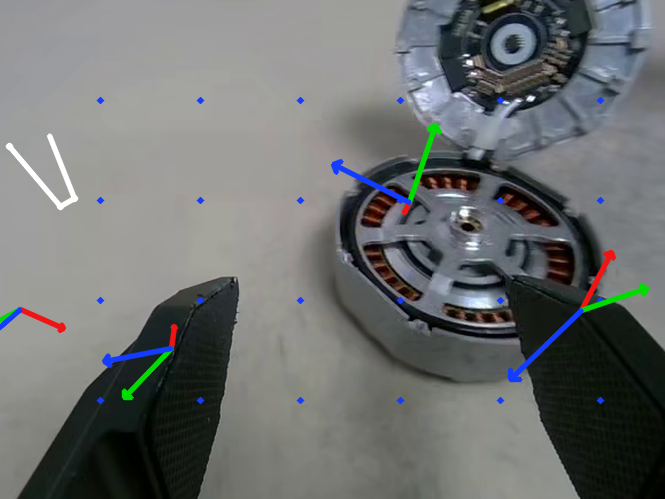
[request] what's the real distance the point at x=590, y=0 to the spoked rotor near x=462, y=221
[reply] 10 cm
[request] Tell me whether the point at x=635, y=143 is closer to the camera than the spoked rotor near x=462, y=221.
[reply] no
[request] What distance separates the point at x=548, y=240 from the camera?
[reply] 17 cm
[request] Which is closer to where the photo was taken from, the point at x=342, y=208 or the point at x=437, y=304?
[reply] the point at x=437, y=304
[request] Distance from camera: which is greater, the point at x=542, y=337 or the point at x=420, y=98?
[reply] the point at x=420, y=98
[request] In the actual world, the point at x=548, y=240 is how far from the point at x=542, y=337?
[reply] 10 cm
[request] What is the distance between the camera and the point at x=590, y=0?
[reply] 17 cm
